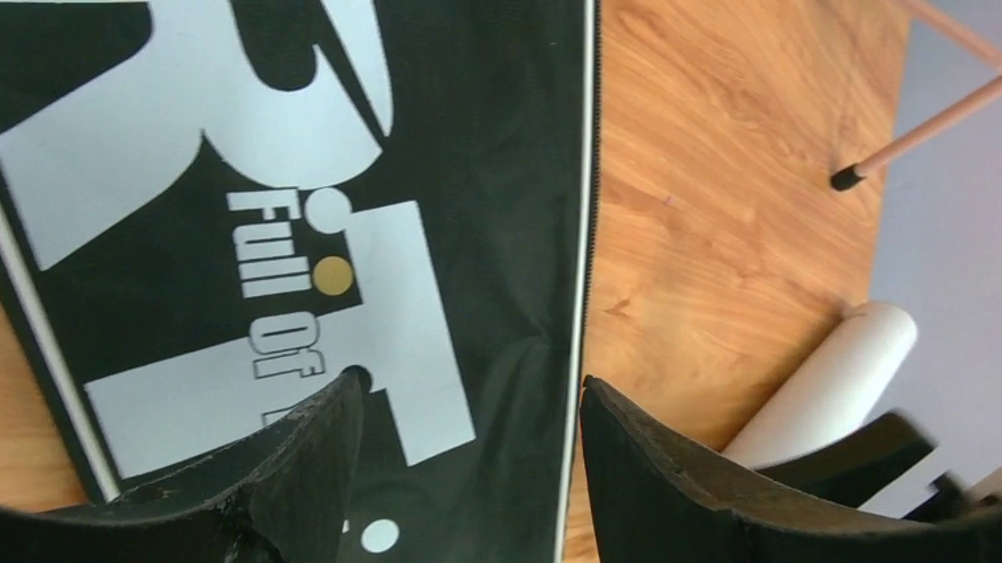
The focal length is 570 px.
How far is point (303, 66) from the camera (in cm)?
15.8
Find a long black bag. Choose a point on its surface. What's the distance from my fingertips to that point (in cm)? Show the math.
Where the fingertips would meet: pixel (471, 390), depth: about 14.9 cm
Long black bag: pixel (274, 184), depth: about 16.0 cm
Ahead = object depth - fingertip depth = 16.0 - 14.9 = 1.1 cm
Right of the fingertips: about -5.6 cm
Down from the fingertips: about -5.6 cm
Straight-line distance = sqrt(ahead^2 + right^2 + down^2) = sqrt(1.1^2 + (-5.6)^2 + (-5.6)^2) = 8.0 cm
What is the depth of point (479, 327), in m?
0.20
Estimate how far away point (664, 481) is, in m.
0.09
